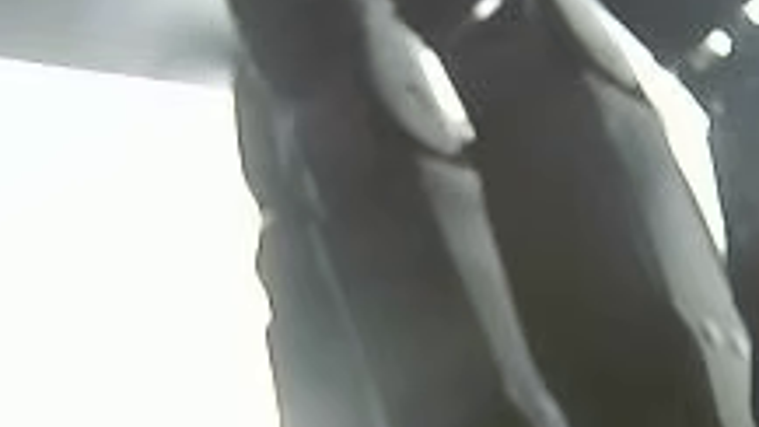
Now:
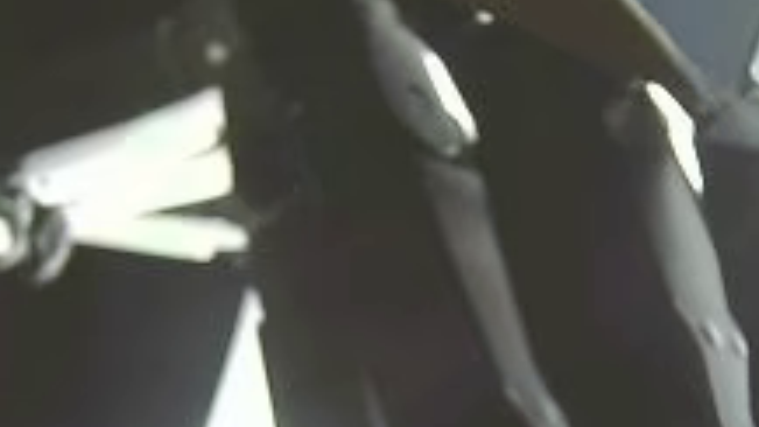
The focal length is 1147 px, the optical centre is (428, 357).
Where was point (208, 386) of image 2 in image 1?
out of view
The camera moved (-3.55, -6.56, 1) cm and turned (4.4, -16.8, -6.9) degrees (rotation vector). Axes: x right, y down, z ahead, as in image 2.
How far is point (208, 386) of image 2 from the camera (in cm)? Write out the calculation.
Same point in image 1: out of view, so can't triangulate
Estimated depth ~ 57.4 cm
